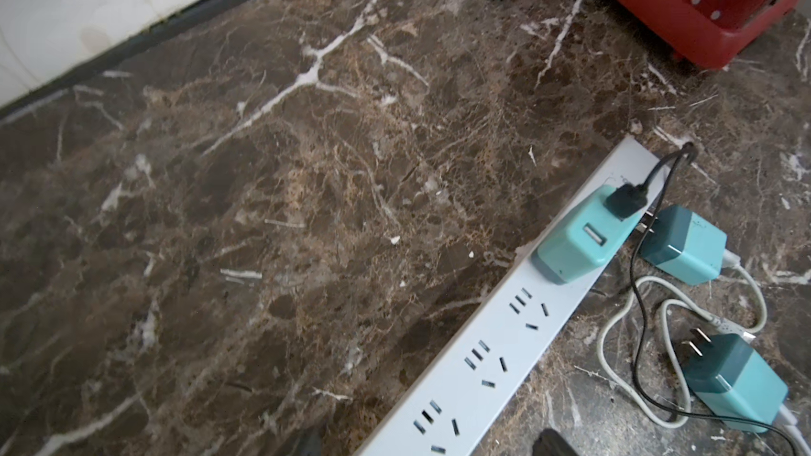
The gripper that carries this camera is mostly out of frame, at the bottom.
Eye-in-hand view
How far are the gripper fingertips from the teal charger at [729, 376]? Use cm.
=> Around 22.5 cm, I'd say.
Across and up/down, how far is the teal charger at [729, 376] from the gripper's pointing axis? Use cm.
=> Go 19.6 cm to the right and 6.5 cm down.
